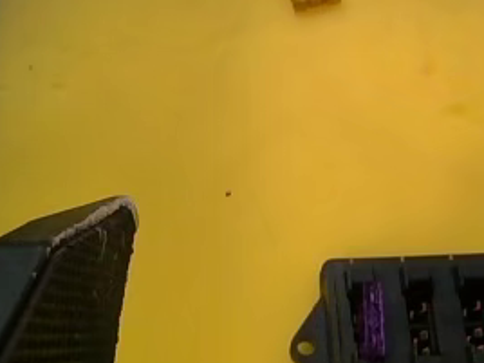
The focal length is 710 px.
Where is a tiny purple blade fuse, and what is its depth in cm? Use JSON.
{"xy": [371, 349], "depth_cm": 17.8}
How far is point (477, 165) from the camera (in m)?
0.245
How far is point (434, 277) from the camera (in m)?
0.194
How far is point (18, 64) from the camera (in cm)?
25.5
